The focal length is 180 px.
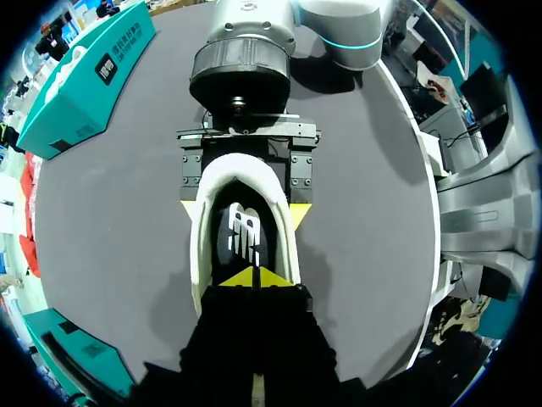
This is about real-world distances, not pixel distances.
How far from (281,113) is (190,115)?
14.9cm

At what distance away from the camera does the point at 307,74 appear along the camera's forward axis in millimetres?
253

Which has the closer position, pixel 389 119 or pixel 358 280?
pixel 358 280

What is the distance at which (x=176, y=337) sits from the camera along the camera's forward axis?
0.172 meters

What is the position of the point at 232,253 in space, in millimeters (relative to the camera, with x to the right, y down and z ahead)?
(-28, 44, 151)

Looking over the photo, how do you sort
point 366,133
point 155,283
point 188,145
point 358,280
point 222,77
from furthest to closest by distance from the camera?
1. point 366,133
2. point 358,280
3. point 155,283
4. point 188,145
5. point 222,77

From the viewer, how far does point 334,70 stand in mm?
263

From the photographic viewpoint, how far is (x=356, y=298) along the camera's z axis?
20.0cm

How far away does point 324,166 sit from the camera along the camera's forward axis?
0.224 metres

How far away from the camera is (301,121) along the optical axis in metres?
0.141

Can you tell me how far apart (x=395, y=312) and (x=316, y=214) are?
0.236 m

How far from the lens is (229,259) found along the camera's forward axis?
0.494ft

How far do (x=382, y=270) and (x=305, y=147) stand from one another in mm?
212

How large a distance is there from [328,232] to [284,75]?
181mm

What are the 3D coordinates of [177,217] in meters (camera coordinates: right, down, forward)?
(-0.106, 0.018, 0.199)

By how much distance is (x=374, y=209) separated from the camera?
0.728 ft

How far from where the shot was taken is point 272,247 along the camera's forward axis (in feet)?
0.509

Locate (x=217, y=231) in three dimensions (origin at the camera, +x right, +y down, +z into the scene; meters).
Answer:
(-0.043, 0.026, 0.156)

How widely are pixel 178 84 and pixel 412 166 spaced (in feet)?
1.449

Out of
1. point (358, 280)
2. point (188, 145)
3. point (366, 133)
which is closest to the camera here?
point (188, 145)

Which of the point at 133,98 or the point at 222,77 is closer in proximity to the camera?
the point at 222,77

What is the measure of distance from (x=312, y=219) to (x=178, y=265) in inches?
6.85
